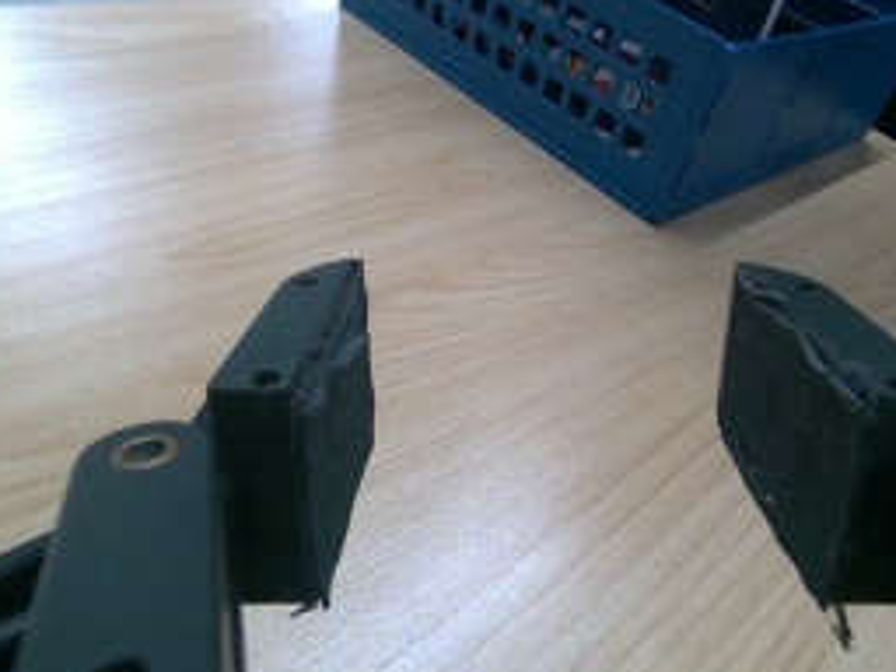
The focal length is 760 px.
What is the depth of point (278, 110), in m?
0.356
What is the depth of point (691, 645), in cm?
20.3
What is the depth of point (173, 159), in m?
0.308
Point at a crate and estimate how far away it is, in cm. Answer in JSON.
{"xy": [677, 113], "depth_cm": 33.2}
